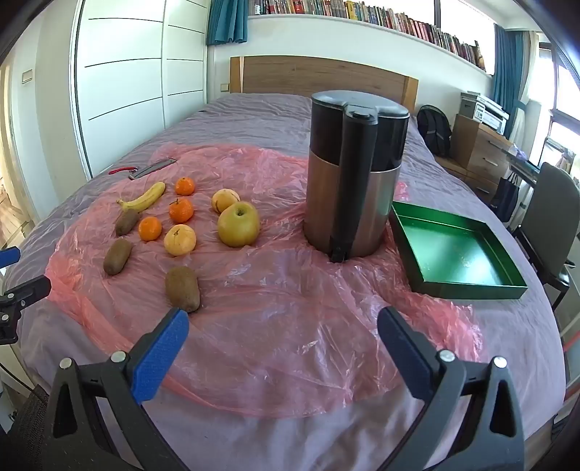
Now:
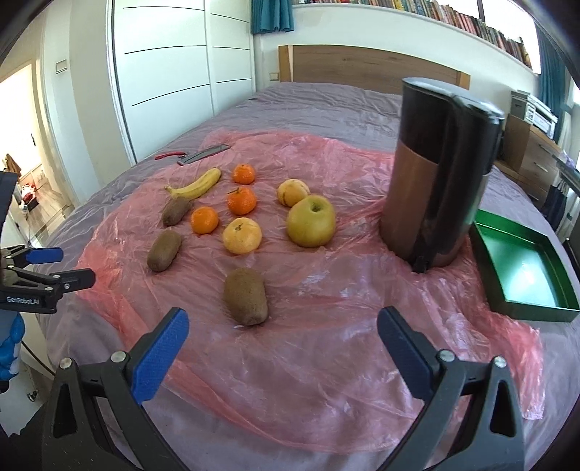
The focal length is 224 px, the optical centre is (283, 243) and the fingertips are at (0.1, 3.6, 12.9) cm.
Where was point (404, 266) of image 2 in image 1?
[322, 257]
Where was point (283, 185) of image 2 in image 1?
[216, 195]
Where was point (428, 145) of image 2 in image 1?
[331, 151]
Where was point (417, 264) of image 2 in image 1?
[335, 255]
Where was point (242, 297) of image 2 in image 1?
[178, 289]
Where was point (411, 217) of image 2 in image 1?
[326, 215]
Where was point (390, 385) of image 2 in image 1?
[306, 357]
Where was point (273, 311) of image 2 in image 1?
[204, 300]
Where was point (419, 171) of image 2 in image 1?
[327, 174]
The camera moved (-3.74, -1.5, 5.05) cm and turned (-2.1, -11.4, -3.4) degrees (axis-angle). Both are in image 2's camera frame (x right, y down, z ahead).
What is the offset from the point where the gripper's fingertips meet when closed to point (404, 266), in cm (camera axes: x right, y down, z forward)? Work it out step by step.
Same point in image 1: (322, 257)
Lens distortion: too large to triangulate
Depth by eye ≈ 25.8 cm
Right of the camera ≈ 15.6 cm
Down from the camera ≈ 2.9 cm
From the fingertips = (right, down, depth) - fingertips = (15.6, 2.9, 25.8) - (0.1, 3.6, 12.9) = (15.5, -0.7, 12.9) cm
Between the fingers? no
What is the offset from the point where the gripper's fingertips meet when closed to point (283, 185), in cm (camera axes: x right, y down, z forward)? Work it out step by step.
Same point in image 1: (216, 195)
Lens distortion: too large to triangulate
Depth by eye ≈ 36.1 cm
Right of the camera ≈ 0.1 cm
Down from the camera ≈ -9.5 cm
From the fingertips = (right, down, depth) - fingertips = (0.1, -9.5, 36.1) - (0.1, 3.6, 12.9) = (0.0, -13.1, 23.2) cm
Between the fingers? no
